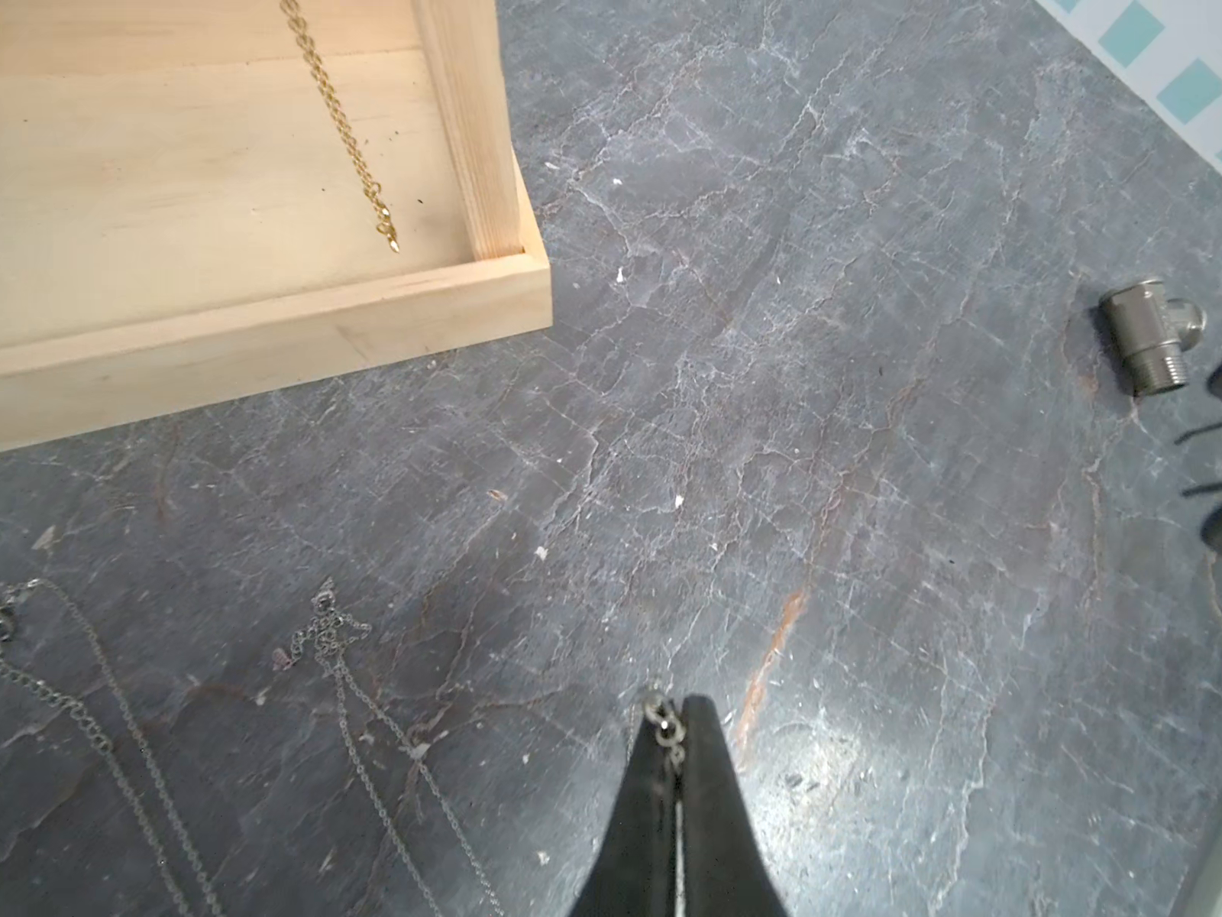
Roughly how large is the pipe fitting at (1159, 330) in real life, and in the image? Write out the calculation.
Actual size ≈ 5.1 cm
Endpoints: (1142, 281), (1179, 387)
Size in the image = √((1179 − 1142)² + (387 − 281)²) = 112 px
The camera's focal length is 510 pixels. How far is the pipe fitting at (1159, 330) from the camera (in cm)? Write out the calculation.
Distance = focal length × actual size / size in the image = 510 × 5.1 / 112 = 23.2 cm
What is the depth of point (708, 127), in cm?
25.7
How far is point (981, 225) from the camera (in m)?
0.274
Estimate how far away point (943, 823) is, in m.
0.177
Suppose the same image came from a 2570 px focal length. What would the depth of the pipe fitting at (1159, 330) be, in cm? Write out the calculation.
Distance = focal length × actual size / size in the image = 2570 × 5.1 / 112 = 117.0 cm
